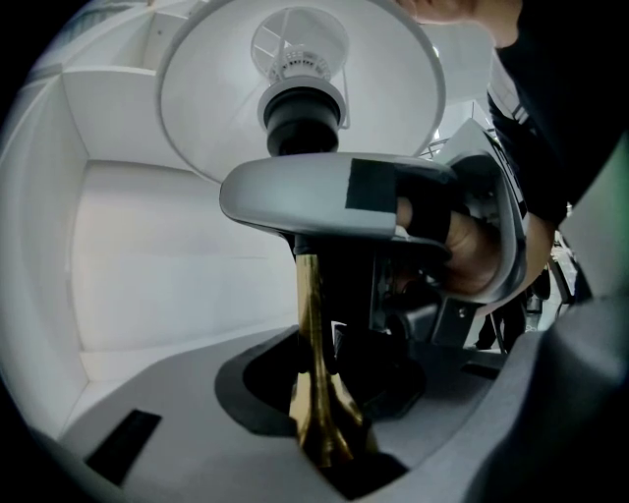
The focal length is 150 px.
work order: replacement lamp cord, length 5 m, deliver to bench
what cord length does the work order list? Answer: 5 m
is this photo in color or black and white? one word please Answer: color
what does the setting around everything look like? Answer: it looks like an indoor spot with plain white panels or walls on the left.
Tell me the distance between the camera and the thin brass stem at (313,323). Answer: 86 mm
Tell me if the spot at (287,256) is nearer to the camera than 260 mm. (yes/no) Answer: no
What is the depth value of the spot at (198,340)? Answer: 269 mm
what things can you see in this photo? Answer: there's a lamp with a white shade and a shiny gold stem, a silver-grey device with black parts, and someone's hands and dark sleeves.
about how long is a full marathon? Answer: about 42 km
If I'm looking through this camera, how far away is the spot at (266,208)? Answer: 70 mm
